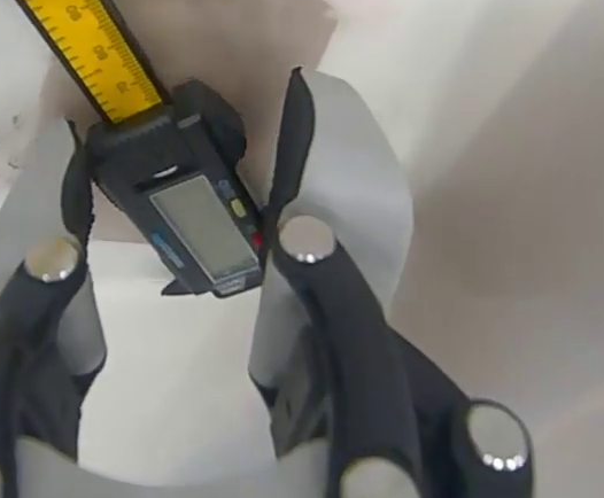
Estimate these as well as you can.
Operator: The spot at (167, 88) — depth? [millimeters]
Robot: I'd estimate 118 millimeters.
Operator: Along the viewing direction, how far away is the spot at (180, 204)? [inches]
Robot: 5.0 inches or so.
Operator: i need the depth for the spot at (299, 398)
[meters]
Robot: Estimated at 0.085 meters.
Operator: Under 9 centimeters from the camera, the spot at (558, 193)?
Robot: No.
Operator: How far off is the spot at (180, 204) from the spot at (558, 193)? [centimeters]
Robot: ~8.4 centimeters
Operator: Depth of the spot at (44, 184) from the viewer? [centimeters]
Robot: I'd estimate 9.8 centimeters.
